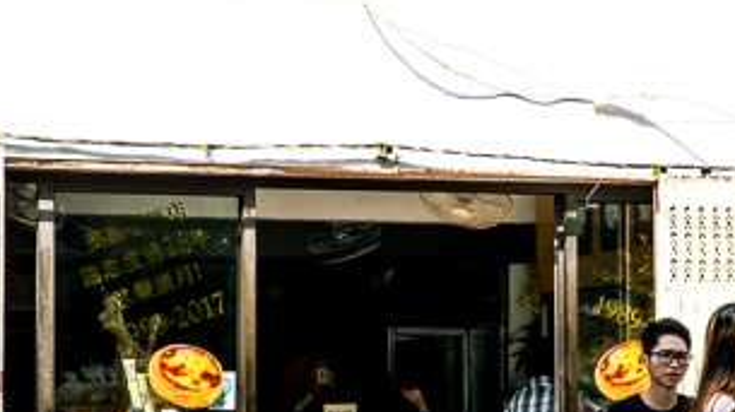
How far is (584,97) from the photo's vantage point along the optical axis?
9756mm

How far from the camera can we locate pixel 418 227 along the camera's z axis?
506 inches

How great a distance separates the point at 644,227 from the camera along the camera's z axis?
9928 millimetres

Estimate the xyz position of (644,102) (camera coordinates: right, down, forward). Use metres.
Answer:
(1.37, -0.51, 9.84)

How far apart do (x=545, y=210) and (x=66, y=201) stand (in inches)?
105

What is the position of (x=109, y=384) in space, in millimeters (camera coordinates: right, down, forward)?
(-1208, 835, 9277)

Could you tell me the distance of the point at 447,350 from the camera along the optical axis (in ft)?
46.8

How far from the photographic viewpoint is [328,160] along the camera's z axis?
30.7 feet

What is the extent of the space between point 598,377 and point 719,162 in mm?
1230

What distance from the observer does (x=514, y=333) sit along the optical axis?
1288 cm

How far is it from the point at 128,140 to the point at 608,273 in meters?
2.53

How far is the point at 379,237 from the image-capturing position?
1271 centimetres

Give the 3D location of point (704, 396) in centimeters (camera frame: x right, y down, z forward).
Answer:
(120, 68, 706)

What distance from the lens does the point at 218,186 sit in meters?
9.31

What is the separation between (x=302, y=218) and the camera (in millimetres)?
10512

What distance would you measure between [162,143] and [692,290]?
272cm

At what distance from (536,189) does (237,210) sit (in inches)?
59.2
